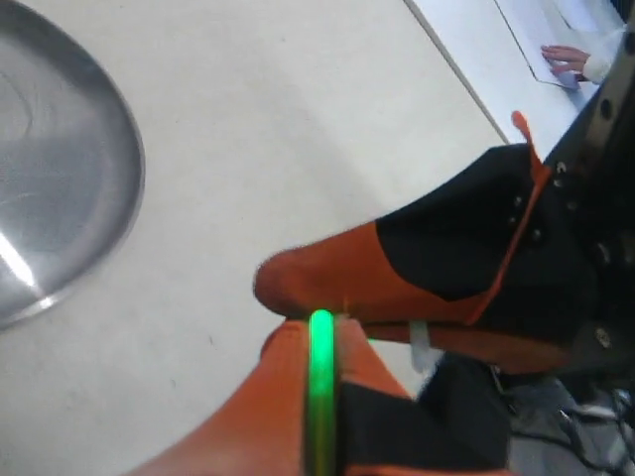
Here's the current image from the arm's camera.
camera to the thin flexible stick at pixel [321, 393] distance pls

Approximately 9.3 centimetres.

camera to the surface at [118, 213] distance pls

Approximately 34.8 centimetres.

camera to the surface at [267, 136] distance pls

Approximately 49.2 centimetres.

